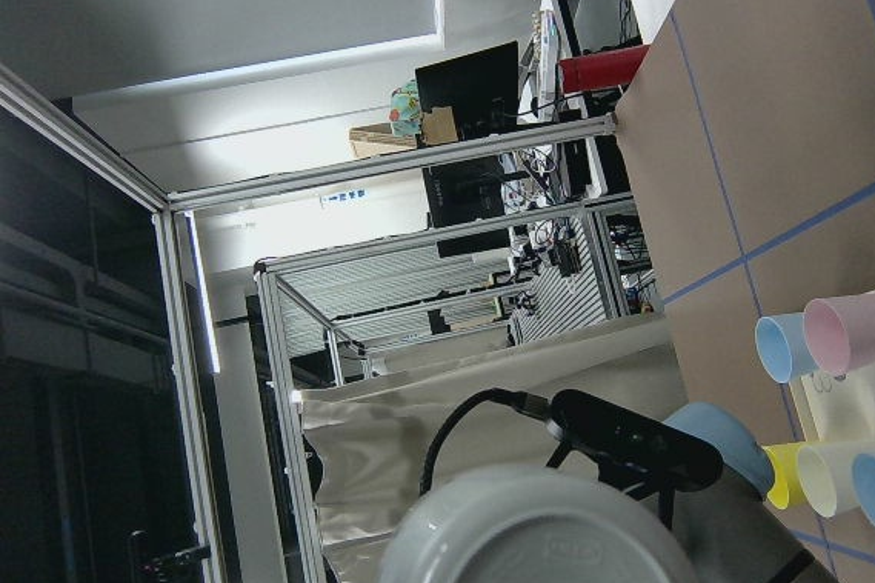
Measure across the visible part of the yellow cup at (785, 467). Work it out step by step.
Actual span ~ 7.2 cm
Edges: (783, 443), (789, 504)
Span in pixels = sqrt((789 - 783)**2 + (504 - 443)**2) = 61 px
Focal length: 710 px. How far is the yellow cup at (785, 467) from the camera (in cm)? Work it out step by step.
Distance from the camera = focal length * actual span / span in pixels = 710 * 7.2 / 61 = 83.8 cm
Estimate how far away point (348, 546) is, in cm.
185.1
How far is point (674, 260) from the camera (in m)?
1.288
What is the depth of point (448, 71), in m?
2.122
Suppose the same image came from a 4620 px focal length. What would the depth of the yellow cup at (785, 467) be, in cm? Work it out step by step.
Distance from the camera = focal length * actual span / span in pixels = 4620 * 7.2 / 61 = 545.3 cm
